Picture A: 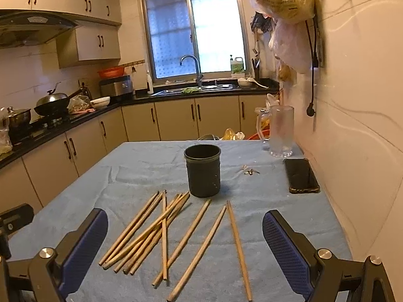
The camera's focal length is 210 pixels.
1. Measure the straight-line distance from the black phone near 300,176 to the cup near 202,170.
Approximately 259 mm
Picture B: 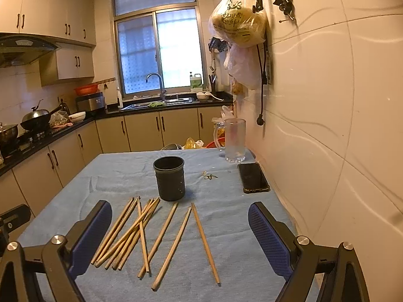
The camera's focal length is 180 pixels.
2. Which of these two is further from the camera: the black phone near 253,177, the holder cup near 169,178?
The black phone
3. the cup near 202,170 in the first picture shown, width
Approximately 72 mm
